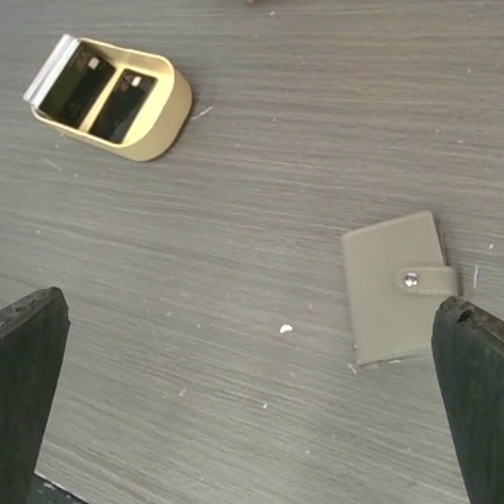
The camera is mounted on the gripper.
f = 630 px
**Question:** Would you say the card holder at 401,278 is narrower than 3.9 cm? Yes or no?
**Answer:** No.

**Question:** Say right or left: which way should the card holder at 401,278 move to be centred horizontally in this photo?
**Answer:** left

